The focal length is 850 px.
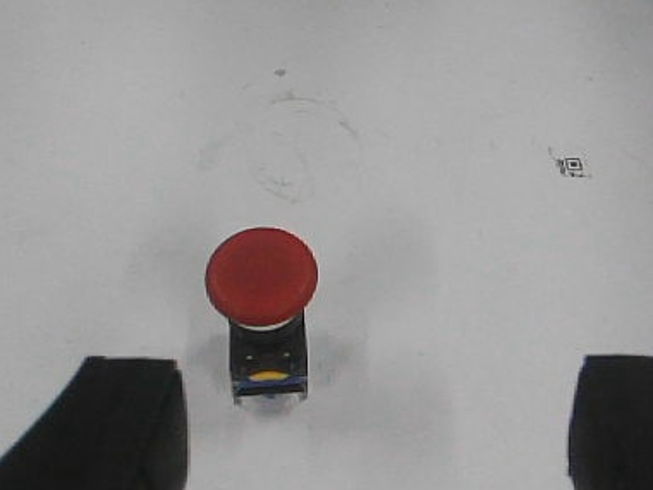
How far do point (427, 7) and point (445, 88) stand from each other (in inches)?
2.46

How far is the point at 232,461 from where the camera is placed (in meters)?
0.340

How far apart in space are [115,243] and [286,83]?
0.406ft

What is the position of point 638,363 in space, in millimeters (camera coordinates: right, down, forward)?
(39, 15, 106)

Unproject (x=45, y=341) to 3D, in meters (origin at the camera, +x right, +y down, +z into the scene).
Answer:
(-0.116, 0.039, 0.365)

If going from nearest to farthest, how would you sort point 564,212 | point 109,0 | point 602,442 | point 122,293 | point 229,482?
point 602,442, point 229,482, point 122,293, point 564,212, point 109,0

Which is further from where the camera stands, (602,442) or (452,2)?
(452,2)

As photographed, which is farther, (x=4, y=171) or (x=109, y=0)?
(x=109, y=0)

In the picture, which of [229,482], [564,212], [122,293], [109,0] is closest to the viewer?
[229,482]

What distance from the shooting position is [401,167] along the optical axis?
16.45 inches

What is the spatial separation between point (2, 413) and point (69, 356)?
32 millimetres

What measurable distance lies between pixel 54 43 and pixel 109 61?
0.032m

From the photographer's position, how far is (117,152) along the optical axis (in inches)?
16.49

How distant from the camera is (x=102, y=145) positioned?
421 mm

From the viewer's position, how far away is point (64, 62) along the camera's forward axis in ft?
1.478

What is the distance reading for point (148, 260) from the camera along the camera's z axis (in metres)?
0.387

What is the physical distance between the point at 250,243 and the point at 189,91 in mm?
166

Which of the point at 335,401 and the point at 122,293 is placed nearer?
the point at 335,401

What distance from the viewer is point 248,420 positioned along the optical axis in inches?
13.72

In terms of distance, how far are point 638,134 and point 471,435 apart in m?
0.190

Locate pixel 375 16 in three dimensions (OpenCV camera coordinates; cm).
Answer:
(2.8, -13.0, 47.5)

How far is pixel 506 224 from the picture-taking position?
1.316ft

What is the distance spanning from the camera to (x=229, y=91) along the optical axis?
44.2 cm
